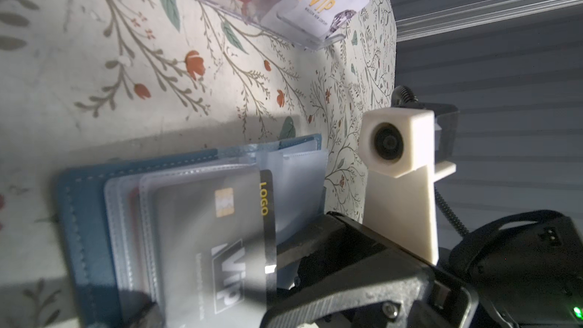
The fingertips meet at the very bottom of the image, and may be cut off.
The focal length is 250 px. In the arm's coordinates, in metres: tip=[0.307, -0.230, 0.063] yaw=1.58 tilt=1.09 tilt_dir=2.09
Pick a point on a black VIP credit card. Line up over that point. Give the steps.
Black VIP credit card: at (224, 258)
Where the gripper would land: (264, 312)
Error right in the picture: about 0.004 m
Error up in the picture: about 0.014 m
Picture right, in the arm's axes = (cos(yaw), sin(yaw)) = (cos(1.58), sin(1.58)) = (-0.009, 1.000)
Picture up, in the arm's axes = (-sin(yaw), cos(yaw)) = (-1.000, -0.009)
Move = error right * picture right + error up * picture up = 0.004 * (-0.009, 1.000) + 0.014 * (-1.000, -0.009) = (-0.014, 0.004) m
Goal = tip + move = (0.307, -0.230) + (-0.014, 0.004) = (0.293, -0.226) m
Distance to move = sqrt((-0.014)^2 + 0.004^2) = 0.015 m
Lined up before moving (within 0.02 m)? 0.015 < 0.02, so yes
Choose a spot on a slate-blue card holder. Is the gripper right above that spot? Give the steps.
Slate-blue card holder: at (81, 227)
Where the gripper would land: (264, 312)
Error right in the picture: about -0.044 m
Error up in the picture: about 0.034 m
Picture right, in the arm's axes = (cos(yaw), sin(yaw)) = (cos(1.58), sin(1.58)) = (-0.009, 1.000)
Picture up, in the arm's axes = (-sin(yaw), cos(yaw)) = (-1.000, -0.009)
Move = error right * picture right + error up * picture up = -0.044 * (-0.009, 1.000) + 0.034 * (-1.000, -0.009) = (-0.034, -0.044) m
Goal = tip + move = (0.307, -0.230) + (-0.034, -0.044) = (0.273, -0.274) m
Distance to move = sqrt((-0.034)^2 + (-0.044)^2) = 0.056 m
Lined up (within 0.02 m)? 0.056 >= 0.02, so no
